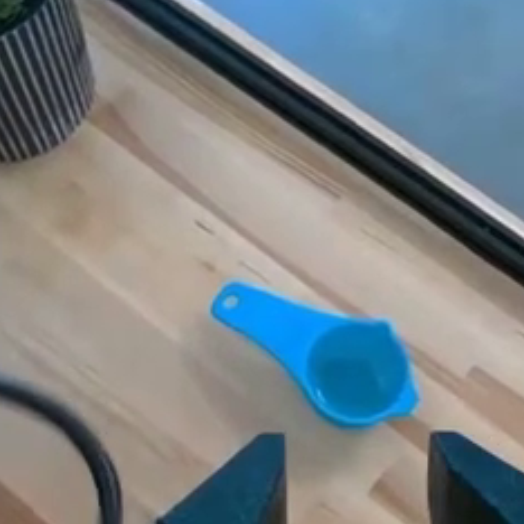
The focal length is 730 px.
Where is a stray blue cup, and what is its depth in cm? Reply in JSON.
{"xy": [341, 357], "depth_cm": 45.7}
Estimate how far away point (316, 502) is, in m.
0.448
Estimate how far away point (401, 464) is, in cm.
45.9
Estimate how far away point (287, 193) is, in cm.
52.3
